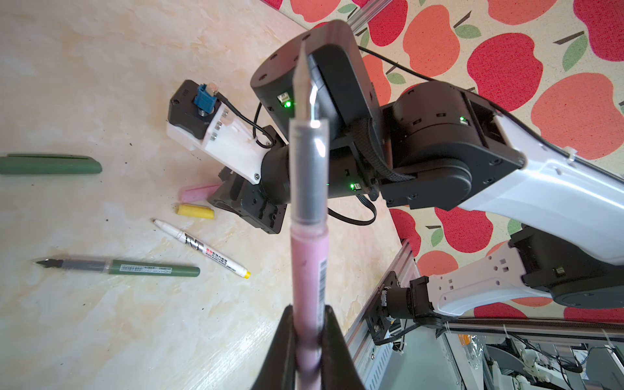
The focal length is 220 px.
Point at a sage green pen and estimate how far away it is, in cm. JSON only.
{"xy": [120, 267], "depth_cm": 19.9}
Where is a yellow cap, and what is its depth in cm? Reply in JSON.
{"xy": [189, 210], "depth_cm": 25.9}
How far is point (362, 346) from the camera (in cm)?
43.6
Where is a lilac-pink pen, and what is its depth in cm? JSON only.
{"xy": [308, 129], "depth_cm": 5.2}
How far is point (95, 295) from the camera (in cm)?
19.0
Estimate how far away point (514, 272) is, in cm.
30.1
